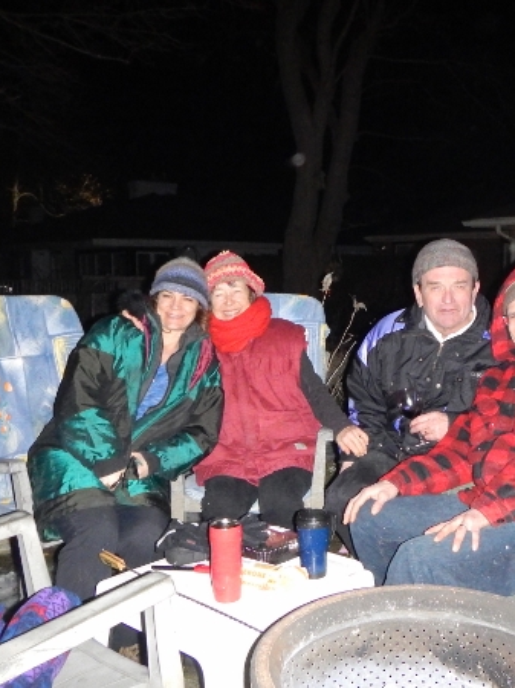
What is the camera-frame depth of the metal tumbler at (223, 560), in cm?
170.9
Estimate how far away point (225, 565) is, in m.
1.67
